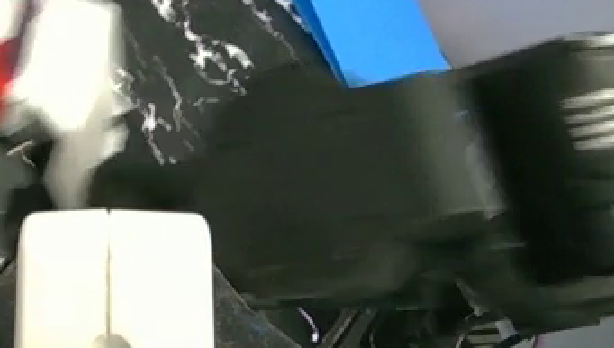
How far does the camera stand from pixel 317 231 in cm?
18.8

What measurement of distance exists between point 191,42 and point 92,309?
535mm

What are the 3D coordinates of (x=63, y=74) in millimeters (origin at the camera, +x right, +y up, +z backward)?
(-71, 29, -220)

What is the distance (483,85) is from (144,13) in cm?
36.7

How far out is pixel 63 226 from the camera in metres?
0.073

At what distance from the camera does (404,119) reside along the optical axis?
0.190 metres

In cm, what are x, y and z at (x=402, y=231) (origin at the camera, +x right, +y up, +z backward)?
(2.0, -1.3, -18.7)

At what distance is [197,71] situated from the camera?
0.583 m

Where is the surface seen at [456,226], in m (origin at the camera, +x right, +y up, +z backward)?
(0.034, -0.012, -0.198)

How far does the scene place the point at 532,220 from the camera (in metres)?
0.246

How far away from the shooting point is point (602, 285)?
239mm

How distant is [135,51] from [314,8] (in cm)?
19.6

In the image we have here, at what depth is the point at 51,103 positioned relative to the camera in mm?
216

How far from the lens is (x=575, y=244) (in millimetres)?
239

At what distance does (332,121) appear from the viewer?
0.194 meters

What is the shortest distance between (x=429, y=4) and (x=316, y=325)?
0.419 m

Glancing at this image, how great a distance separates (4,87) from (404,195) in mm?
112
